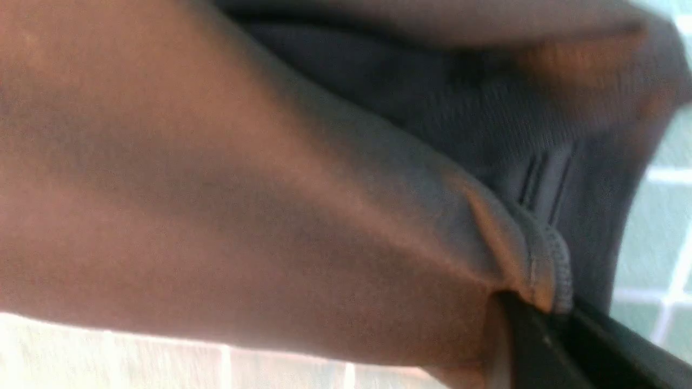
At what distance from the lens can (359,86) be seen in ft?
0.445

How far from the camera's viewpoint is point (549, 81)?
0.127m

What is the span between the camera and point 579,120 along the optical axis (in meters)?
0.125

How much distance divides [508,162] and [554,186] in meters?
0.013

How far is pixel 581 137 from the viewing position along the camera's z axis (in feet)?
0.415

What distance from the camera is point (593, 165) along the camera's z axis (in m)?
0.128

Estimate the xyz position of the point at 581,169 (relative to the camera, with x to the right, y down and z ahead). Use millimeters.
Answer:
(59, -9, 129)

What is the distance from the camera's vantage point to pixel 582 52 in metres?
0.123

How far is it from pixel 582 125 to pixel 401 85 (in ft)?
0.156

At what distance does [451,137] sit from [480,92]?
14mm

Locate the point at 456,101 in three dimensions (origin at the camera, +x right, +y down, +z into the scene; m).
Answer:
(0.027, -0.028, 0.132)

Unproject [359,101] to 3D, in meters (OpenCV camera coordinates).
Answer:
(0.001, -0.028, 0.137)

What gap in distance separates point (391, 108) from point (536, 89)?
0.038m

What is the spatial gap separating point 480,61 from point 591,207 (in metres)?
0.049

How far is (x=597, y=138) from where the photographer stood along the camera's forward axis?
0.413 feet

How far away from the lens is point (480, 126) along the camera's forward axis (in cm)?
13.2

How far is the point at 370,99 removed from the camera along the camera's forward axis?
0.136 meters
